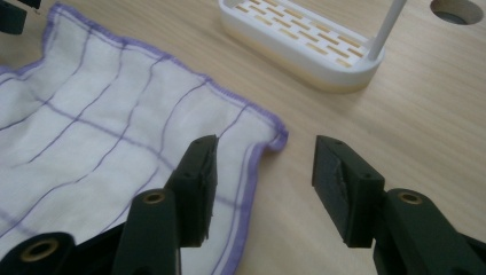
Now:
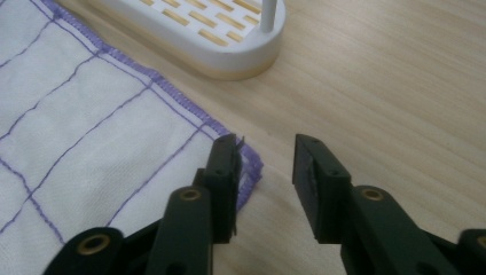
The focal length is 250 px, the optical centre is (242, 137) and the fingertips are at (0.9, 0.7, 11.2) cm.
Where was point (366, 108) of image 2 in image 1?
[446, 121]
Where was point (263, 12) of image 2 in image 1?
[371, 46]
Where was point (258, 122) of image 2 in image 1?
[360, 124]
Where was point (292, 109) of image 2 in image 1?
[386, 117]
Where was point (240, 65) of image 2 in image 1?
[348, 83]
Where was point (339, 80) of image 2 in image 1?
[423, 100]
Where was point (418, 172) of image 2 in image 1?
out of view
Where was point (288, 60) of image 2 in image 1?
[380, 82]
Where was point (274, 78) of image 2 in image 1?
[370, 94]
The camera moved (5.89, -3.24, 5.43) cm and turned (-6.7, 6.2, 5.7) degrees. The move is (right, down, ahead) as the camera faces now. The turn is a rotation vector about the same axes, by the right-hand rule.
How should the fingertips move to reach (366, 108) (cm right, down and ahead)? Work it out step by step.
Match in image 1: (446, 121)
Lens distortion: small
With the camera's turn undone = (446, 121) rotated by (6.7, -6.2, -5.7) degrees = (404, 76)
Shift in x = 404 - 366 = 38 px
Pixels from centre = 404 - 242 = 162 px
Depth = (focal length * move right - pixels from centre * move ahead) / shift = (250 * 5.89 - 162 * 5.43) / 38 = (1472.5 - 879.66) / 38 = 592.84 / 38 = 15.6 cm
Right of the camera = (x - centre x) * depth / focal length = (366 - 242) * 15.6 / 250 = 7.7 cm
Down from the camera = (y - centre y) * depth / focal length = (108 - 137) * 15.6 / 250 = -1.8 cm
Offset = (right, down, depth) - fingertips = (7.7, -1.8, 15.6) - (0.9, 0.7, 11.2) = (6.8, -2.5, 4.4) cm
Is that point where the fingertips would close? no
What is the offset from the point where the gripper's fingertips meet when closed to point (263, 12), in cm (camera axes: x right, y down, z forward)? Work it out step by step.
Match in image 1: (371, 46)
Lens distortion: small
With the camera's turn undone = (371, 46) rotated by (6.7, -6.2, -5.7) degrees = (333, 5)
Shift in x = 333 - 263 = 70 px
Pixels from centre = 333 - 242 = 91 px
Depth = (focal length * move right - pixels from centre * move ahead) / shift = (250 * 5.89 - 91 * 5.43) / 70 = (1472.5 - 494.13) / 70 = 978.37 / 70 = 14.0 cm
Right of the camera = (x - centre x) * depth / focal length = (263 - 242) * 14.0 / 250 = 1.2 cm
Down from the camera = (y - centre y) * depth / focal length = (12 - 137) * 14.0 / 250 = -7.0 cm
Offset = (right, down, depth) - fingertips = (1.2, -7.0, 14.0) - (0.9, 0.7, 11.2) = (0.3, -7.7, 2.8) cm
Is that point where the fingertips would close? no
